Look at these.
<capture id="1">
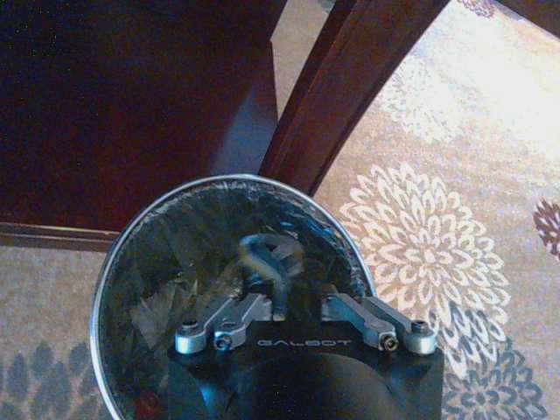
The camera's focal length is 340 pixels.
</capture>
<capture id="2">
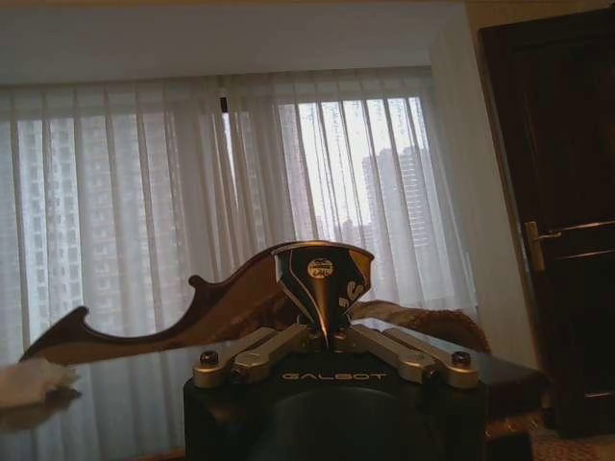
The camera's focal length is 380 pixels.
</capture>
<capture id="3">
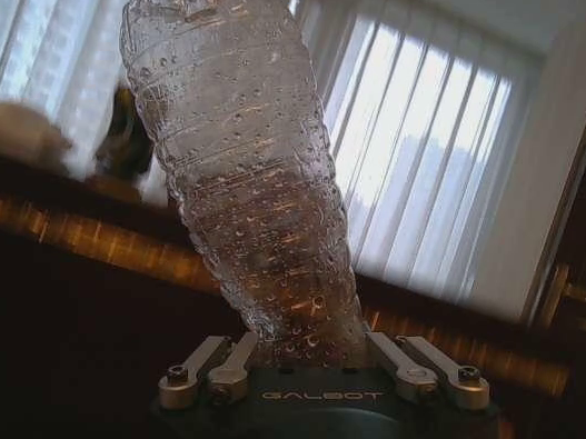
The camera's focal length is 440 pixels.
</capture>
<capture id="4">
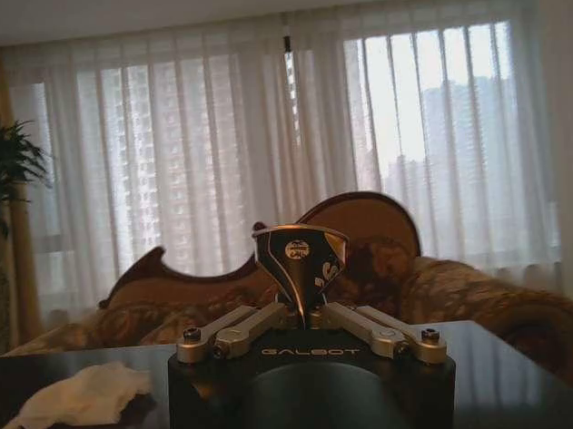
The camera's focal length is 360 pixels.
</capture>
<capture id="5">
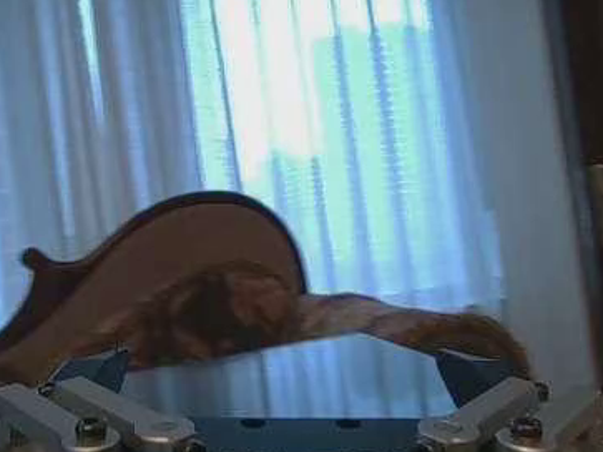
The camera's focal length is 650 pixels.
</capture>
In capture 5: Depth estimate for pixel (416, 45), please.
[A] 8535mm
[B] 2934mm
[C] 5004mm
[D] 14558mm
[B]
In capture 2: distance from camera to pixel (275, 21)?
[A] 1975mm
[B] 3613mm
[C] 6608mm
[A]
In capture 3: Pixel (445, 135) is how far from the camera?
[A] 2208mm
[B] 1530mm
[A]
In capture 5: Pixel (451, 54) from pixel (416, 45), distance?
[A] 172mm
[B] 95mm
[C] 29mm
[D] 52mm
[A]
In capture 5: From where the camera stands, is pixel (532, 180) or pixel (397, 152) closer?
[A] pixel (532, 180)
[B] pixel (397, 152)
[A]
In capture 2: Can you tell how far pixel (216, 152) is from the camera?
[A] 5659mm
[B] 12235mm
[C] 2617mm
[C]
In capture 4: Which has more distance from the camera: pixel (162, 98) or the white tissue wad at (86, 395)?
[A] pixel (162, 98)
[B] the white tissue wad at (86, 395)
[A]
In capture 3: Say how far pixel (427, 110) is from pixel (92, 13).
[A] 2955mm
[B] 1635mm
[B]
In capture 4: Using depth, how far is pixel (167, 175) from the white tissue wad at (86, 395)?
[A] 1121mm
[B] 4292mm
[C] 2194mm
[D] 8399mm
[C]
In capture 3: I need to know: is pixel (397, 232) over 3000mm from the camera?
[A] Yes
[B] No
[B]
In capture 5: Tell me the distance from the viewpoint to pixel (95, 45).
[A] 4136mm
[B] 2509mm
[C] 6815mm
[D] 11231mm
[B]
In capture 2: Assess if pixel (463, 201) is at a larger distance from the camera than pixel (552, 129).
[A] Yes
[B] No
[A]
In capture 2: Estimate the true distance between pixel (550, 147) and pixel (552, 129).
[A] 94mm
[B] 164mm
[A]
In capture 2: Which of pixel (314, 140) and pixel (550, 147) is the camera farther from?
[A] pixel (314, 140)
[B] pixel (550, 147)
[A]
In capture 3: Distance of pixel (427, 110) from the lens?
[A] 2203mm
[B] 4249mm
[A]
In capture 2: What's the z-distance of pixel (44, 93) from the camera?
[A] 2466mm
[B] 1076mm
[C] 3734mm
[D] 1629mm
[A]
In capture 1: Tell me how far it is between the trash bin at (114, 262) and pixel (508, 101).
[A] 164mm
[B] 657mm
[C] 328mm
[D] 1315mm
[D]
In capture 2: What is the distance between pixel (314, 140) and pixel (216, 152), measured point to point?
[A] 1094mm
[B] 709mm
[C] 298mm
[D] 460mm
[B]
